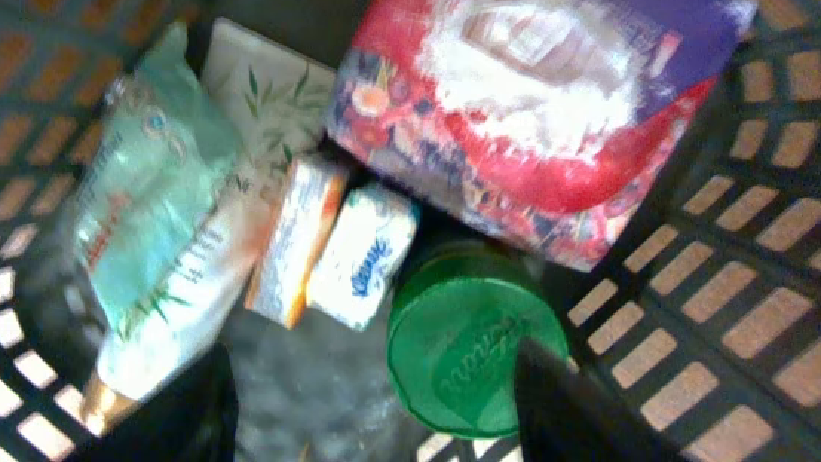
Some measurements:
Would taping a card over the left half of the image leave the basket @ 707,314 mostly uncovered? yes
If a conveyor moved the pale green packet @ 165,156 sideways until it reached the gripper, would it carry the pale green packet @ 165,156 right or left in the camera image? right
